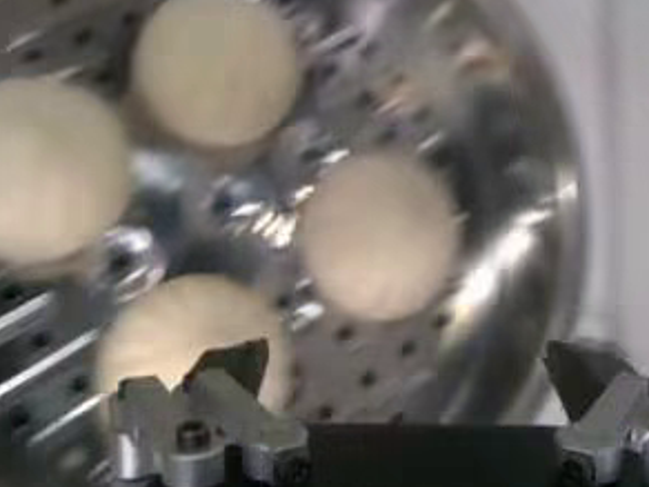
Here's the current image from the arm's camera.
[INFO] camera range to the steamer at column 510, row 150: 35 centimeters.
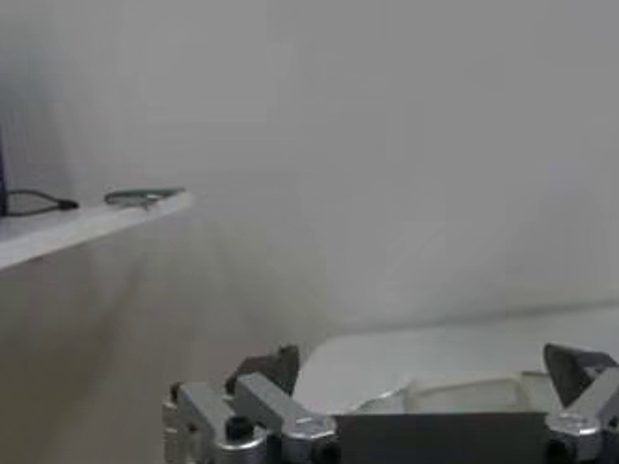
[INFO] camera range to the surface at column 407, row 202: 72 centimeters.
